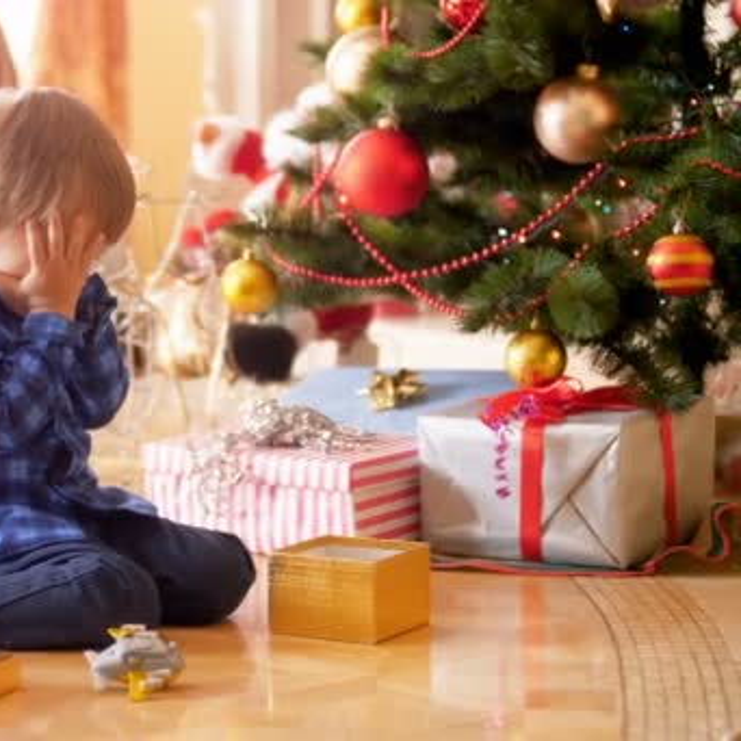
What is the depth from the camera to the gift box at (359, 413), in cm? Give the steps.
Opposite edges: (284, 390), (500, 393)
Real size across the line of sight: about 25.4 cm
Size in the image = sqrt((500 - 284)^2 + (393 - 390)^2) = 216 px
Focal length: about 3170 px
Distance = focal length * real size / size in the image = 3170 * 25.4 / 216 = 372.8 cm
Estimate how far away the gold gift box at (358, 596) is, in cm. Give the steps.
Opposite edges: (267, 589), (430, 589)
Real size across the line of sight: about 14.2 cm
Size in the image = 430 - 267 = 163 px
Distance = focal length * real size / size in the image = 3170 * 14.2 / 163 = 276.2 cm
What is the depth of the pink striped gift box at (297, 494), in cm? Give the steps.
Opposite edges: (146, 496), (419, 491)
Real size across the line of sight: about 29.0 cm
Size in the image = sqrt((419 - 146)^2 + (496 - 491)^2) = 273 px
Distance = focal length * real size / size in the image = 3170 * 29.0 / 273 = 336.7 cm
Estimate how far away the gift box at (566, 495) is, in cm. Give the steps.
Opposite edges: (419, 486), (714, 484)
Real size across the line of sight: about 30.4 cm
Size in the image = sqrt((714 - 419)^2 + (486 - 484)^2) = 295 px
Distance = focal length * real size / size in the image = 3170 * 30.4 / 295 = 326.7 cm
